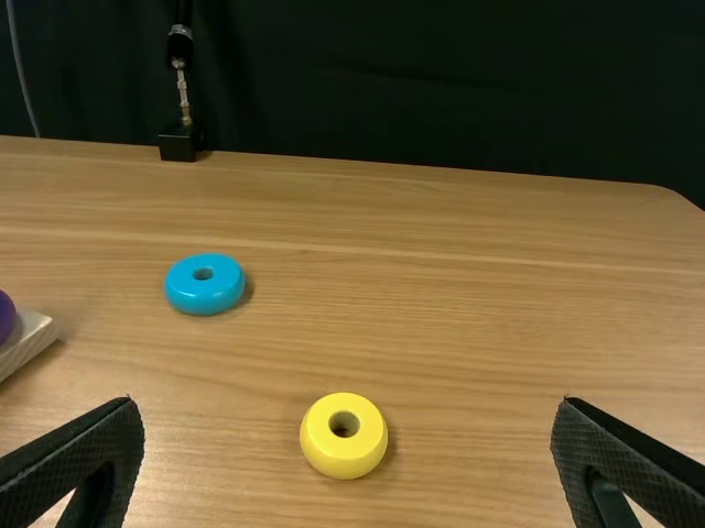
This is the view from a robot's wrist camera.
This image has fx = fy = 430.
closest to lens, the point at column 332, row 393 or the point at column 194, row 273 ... the point at column 332, row 393
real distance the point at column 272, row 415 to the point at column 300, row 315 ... 9.3 centimetres
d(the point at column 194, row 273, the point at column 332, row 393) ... 15.0 centimetres
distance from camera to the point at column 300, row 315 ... 33.9 centimetres
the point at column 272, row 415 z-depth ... 26.3 centimetres
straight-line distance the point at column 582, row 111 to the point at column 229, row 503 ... 70.1 centimetres
